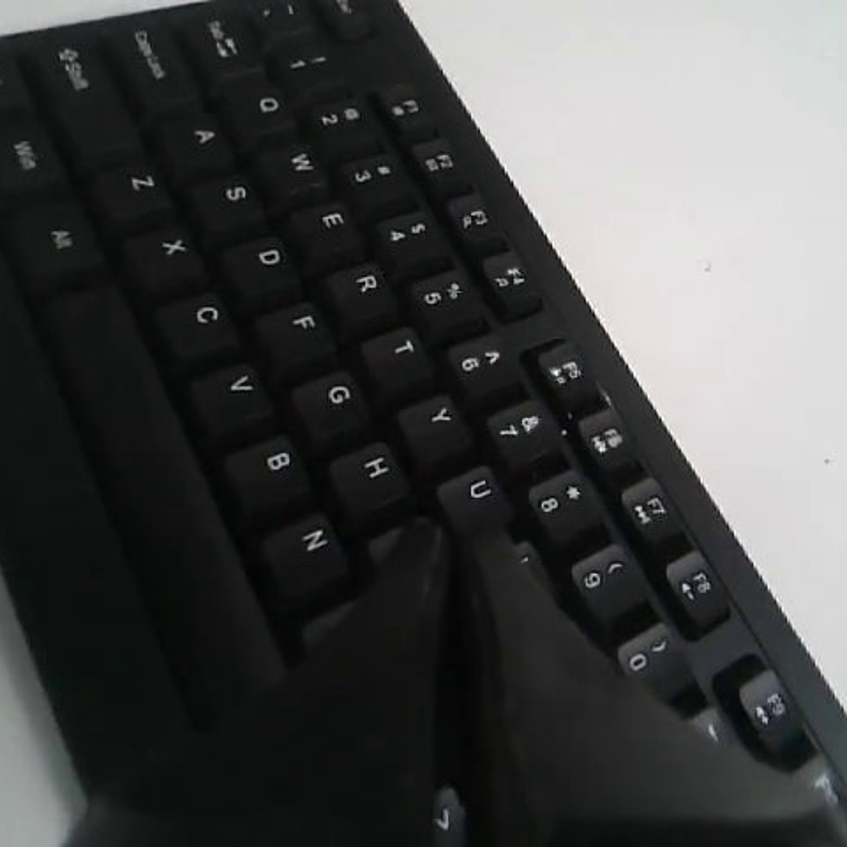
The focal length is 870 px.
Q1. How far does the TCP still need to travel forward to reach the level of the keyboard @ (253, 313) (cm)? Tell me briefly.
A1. 9 cm along the approach axis.

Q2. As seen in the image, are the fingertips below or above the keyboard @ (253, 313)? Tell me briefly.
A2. The fingertips appear below the keyboard @ (253, 313) in the image.

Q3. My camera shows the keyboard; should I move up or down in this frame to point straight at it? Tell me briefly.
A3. Should be up.

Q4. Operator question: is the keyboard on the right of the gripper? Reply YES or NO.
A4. NO

